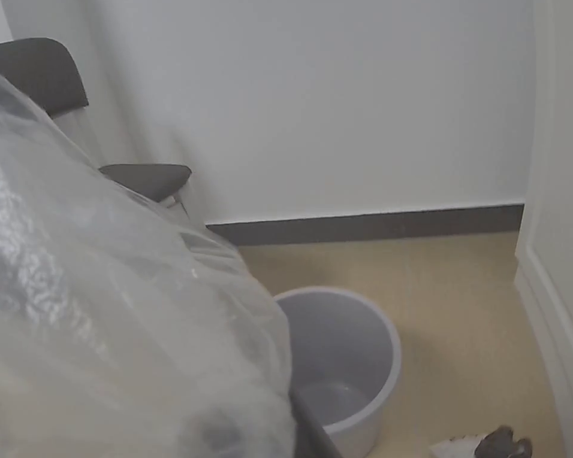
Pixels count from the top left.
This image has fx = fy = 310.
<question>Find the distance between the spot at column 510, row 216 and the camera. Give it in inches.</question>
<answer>Depth: 30.8 inches.</answer>
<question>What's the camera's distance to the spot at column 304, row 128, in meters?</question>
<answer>It's 0.792 meters away.</answer>
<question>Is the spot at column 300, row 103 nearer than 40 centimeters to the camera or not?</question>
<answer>no</answer>
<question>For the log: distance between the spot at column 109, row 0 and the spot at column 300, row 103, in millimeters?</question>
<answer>Roughly 635 millimeters in a straight line.</answer>
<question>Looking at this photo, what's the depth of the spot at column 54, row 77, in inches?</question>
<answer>About 21.4 inches.</answer>
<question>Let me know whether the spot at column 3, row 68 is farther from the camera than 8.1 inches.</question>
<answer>yes</answer>
